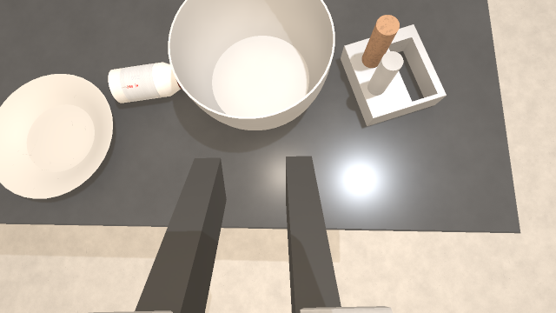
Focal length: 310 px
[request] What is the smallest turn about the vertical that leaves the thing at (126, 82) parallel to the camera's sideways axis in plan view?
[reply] 7°
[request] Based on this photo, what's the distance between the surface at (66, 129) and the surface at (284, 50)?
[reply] 320mm
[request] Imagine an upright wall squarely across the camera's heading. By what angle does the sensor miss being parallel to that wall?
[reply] 78°
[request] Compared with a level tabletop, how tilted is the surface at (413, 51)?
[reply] 89°
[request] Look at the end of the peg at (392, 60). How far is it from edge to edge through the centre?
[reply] 22mm
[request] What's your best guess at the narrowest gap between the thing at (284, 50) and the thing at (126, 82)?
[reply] 12mm
